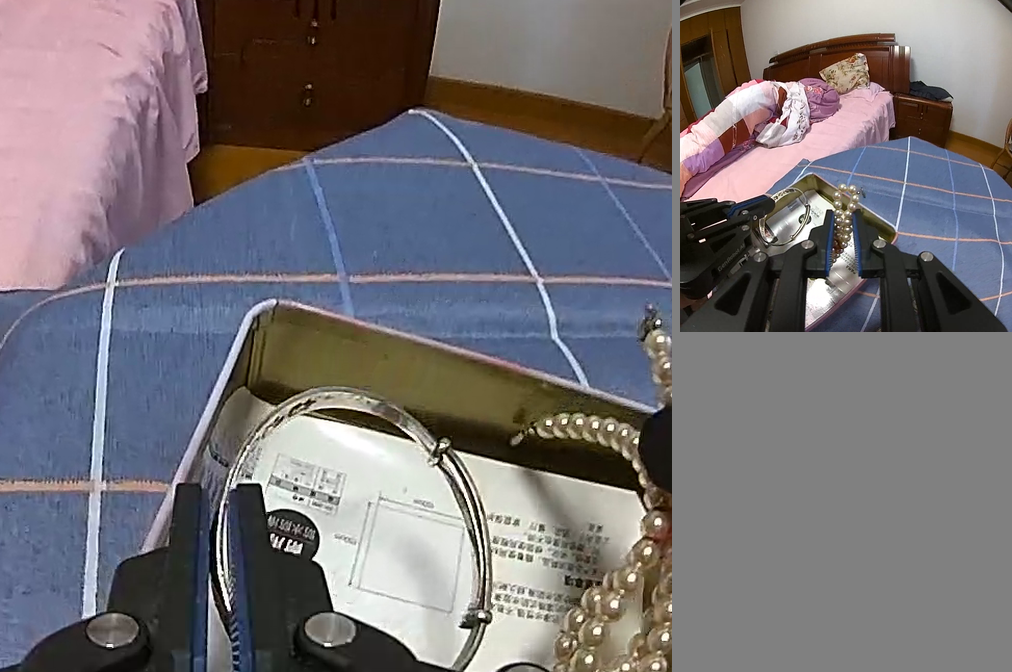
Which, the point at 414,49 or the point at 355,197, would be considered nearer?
the point at 355,197

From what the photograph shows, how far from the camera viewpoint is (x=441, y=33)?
1692 millimetres

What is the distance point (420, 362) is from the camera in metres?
0.189

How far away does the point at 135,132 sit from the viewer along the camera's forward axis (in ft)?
2.383

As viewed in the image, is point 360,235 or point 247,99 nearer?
point 360,235

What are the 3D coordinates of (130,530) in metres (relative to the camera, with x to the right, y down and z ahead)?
(-0.056, 0.054, 0.166)

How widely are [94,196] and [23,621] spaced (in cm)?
51.2

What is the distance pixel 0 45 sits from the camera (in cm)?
78.2

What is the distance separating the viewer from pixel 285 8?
1245 mm

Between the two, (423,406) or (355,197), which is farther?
(355,197)

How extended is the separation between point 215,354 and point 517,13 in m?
1.825

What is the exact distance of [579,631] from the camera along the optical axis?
137 millimetres

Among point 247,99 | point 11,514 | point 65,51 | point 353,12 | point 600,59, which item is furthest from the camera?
point 600,59

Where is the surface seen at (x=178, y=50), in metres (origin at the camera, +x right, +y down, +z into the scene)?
(-0.255, -0.495, 1.005)

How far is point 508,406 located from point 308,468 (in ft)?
0.215

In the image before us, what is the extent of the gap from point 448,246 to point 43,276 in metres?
0.340

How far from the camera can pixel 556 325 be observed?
26.5cm

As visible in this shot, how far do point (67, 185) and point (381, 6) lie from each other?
96.7 cm

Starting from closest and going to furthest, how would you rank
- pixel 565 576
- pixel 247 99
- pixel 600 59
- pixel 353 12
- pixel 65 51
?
pixel 565 576 < pixel 65 51 < pixel 353 12 < pixel 247 99 < pixel 600 59

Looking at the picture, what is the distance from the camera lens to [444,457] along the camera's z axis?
0.200 metres

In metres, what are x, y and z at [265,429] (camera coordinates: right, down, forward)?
(-0.021, 0.029, 0.196)

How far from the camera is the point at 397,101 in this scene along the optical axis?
4.616 feet

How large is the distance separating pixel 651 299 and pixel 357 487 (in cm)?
18.9
